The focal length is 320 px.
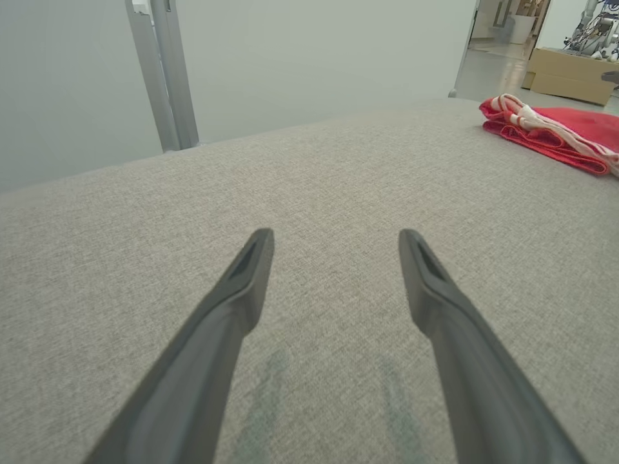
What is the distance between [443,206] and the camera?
0.234m

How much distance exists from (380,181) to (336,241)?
90mm

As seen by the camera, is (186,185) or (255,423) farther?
(186,185)

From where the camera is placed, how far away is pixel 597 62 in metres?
1.892

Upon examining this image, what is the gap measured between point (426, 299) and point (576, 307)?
15.2 centimetres

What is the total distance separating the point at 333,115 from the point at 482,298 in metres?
0.749

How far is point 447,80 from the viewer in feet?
3.464

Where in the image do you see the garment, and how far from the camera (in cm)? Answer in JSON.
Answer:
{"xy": [594, 129], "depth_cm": 32.3}

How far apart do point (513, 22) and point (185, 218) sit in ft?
17.409

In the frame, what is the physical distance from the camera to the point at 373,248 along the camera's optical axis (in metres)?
0.194

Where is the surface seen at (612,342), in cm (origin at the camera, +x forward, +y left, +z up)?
(15.3, -15.9, -5.9)

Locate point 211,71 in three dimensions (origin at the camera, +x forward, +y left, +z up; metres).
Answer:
(0.597, 0.188, 0.307)

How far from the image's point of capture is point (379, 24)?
769mm

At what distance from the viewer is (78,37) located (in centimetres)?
45.0

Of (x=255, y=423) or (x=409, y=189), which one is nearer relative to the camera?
(x=255, y=423)

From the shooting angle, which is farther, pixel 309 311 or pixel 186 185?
pixel 186 185

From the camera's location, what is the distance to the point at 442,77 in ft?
3.385

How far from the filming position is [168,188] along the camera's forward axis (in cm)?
25.0
